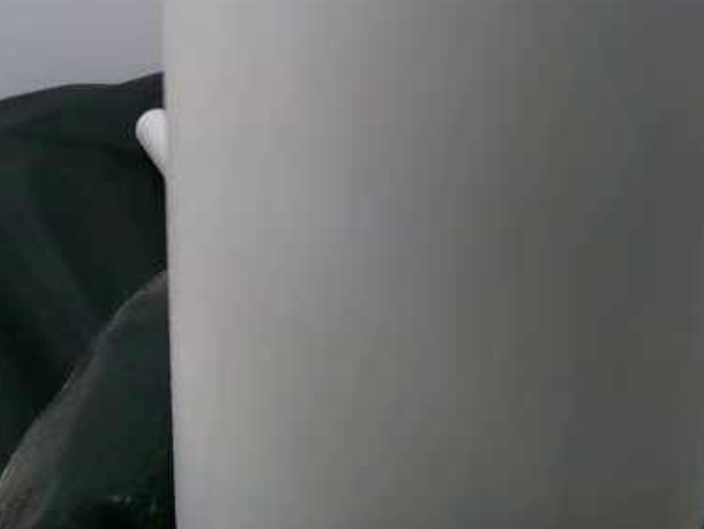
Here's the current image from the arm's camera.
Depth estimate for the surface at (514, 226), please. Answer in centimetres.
4.6 cm.
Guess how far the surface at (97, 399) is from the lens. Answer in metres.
Close to 0.062 m.
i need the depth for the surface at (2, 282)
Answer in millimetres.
Roughly 363 mm from the viewpoint.
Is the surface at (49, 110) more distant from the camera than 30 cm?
Yes
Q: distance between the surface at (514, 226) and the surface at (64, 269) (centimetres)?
Looks like 36.1 cm.
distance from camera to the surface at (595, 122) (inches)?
Roughly 1.7 in from the viewpoint.
